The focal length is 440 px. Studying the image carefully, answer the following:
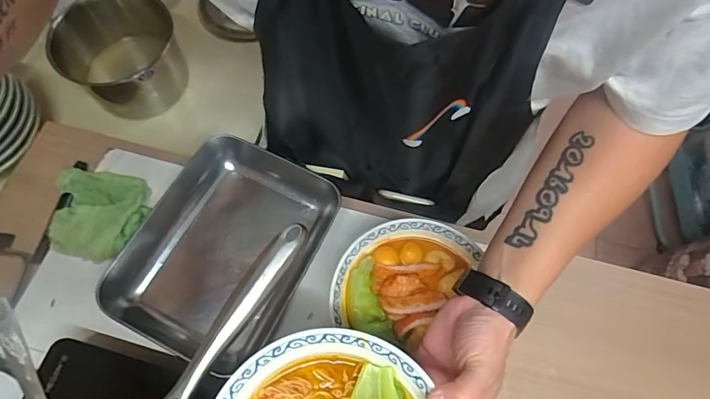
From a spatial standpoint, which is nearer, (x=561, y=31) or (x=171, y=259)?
(x=561, y=31)

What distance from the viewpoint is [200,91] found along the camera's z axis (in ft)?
2.418

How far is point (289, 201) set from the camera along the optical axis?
582 mm

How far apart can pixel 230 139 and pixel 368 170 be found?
198 millimetres

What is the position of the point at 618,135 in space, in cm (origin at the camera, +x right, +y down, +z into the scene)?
(21.6, -5.3, 35.8)

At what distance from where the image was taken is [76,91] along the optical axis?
0.713 meters

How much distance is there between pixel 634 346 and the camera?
1005 millimetres

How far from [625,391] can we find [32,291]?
1079 mm

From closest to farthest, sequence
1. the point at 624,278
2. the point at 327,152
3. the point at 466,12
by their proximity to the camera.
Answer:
the point at 466,12 < the point at 327,152 < the point at 624,278

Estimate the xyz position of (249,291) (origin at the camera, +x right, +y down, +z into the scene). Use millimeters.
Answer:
(-87, 76, 359)

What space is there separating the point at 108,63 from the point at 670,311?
4.308 ft

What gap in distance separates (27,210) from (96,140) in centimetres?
12.4

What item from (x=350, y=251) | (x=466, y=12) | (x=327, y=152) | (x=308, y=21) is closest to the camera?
(x=466, y=12)

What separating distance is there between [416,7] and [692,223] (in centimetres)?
144.3

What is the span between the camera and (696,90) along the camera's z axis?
0.303m

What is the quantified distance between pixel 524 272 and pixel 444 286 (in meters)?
0.126

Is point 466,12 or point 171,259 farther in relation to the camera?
point 171,259

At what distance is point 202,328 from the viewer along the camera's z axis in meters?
0.517

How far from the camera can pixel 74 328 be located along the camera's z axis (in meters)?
0.511

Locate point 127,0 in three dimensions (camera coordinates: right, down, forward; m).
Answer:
(-0.331, -0.289, 0.633)

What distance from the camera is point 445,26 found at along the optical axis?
0.279 metres

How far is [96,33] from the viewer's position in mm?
713

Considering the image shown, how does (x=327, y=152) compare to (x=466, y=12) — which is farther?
(x=327, y=152)
